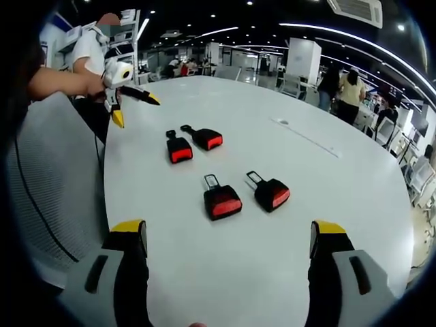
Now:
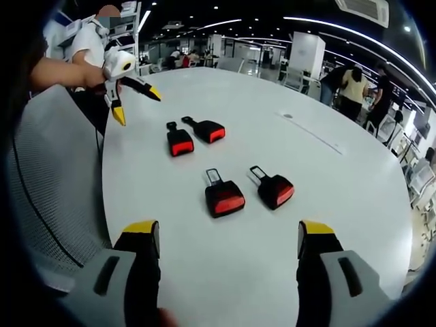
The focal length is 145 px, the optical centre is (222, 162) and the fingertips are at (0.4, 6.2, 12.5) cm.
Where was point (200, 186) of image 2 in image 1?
[199, 191]
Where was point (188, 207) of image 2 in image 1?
[187, 211]
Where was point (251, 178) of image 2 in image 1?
[247, 182]
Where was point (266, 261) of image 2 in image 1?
[263, 261]
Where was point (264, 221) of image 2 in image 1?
[261, 224]
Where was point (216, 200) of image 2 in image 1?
[214, 204]
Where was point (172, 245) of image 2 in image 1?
[169, 248]
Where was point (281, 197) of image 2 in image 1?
[276, 199]
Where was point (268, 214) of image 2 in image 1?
[264, 217]
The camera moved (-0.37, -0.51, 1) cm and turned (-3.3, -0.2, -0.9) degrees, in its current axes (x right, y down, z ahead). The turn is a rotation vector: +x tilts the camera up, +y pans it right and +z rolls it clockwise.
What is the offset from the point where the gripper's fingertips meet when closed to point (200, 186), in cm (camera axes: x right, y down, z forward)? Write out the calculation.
In image 1: (199, 191)
Lens distortion: small
Without the rotation = (199, 191) rotated by (3.3, 0.2, 0.9) degrees = (199, 182)
Parallax in y = 182 − 186 = -4 px, too small to triangulate
Depth ≈ 24.3 cm
Right of the camera = (x − centre x) × depth / focal length = (200 − 222) × 24.3 / 145 = -3.7 cm
Down from the camera = (y − centre y) × depth / focal length = (186 − 162) × 24.3 / 145 = 4.0 cm
From the fingertips = (right, down, depth) − fingertips = (-3.7, 4.0, 24.3) − (0.4, 6.2, 12.5) = (-4.1, -2.2, 11.8) cm
Between the fingers? no
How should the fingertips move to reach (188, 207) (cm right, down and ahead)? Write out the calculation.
In image 1: (187, 211)
Lens distortion: small
Without the rotation = (187, 211) rotated by (3.3, 0.2, 0.9) degrees = (187, 201)
Parallax in y = 201 − 207 = -6 px, too small to triangulate
Depth ≈ 21.0 cm
Right of the camera ≈ -5.2 cm
Down from the camera ≈ 6.8 cm
From the fingertips = (right, down, depth) − fingertips = (-5.2, 6.8, 21.0) − (0.4, 6.2, 12.5) = (-5.6, 0.6, 8.5) cm
Between the fingers? no
